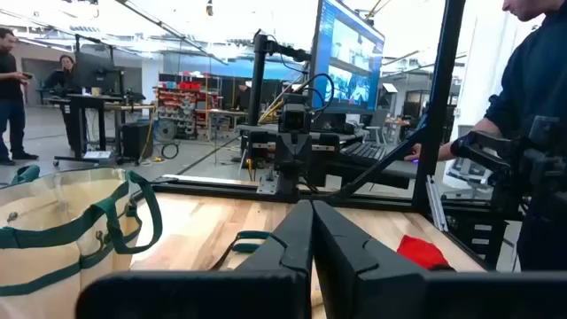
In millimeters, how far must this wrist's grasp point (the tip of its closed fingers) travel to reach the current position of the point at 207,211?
494

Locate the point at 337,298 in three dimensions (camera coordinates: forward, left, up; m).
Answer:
(0.072, -0.013, -0.034)

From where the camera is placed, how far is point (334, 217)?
0.289ft

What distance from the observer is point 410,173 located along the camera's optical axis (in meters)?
0.832

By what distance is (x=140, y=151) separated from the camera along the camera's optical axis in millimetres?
3685

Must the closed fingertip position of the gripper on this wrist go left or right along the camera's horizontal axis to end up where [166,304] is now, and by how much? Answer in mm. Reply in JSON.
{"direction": "left", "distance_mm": 25}

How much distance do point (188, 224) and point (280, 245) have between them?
0.487 meters

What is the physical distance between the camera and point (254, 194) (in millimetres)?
664

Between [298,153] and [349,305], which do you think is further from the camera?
[298,153]

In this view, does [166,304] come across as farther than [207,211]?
No

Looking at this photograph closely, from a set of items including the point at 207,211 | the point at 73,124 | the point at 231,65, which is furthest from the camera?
the point at 231,65

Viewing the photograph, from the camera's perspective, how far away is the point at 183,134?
448.4 centimetres

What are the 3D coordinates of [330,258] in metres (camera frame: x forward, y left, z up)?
(0.078, -0.012, -0.026)

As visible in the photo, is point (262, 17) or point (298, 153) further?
point (262, 17)

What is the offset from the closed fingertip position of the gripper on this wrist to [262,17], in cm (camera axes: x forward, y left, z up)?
(442.4, 37.7, 232.2)

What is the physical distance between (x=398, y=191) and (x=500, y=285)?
0.889m

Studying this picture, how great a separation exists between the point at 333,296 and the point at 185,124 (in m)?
4.703

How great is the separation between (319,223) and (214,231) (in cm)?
44.4

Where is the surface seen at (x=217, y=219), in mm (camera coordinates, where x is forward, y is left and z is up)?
(540, 128, -107)

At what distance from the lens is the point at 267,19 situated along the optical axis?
4534 mm

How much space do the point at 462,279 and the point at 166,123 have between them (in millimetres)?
4744

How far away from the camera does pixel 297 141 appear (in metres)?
0.573

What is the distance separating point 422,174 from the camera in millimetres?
725

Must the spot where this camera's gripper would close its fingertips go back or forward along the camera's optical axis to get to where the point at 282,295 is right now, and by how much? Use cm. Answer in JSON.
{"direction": "back", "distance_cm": 7.4}

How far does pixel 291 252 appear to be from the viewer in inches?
2.59

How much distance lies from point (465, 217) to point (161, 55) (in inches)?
194.77

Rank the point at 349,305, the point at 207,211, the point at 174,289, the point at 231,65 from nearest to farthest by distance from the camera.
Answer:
the point at 174,289, the point at 349,305, the point at 207,211, the point at 231,65
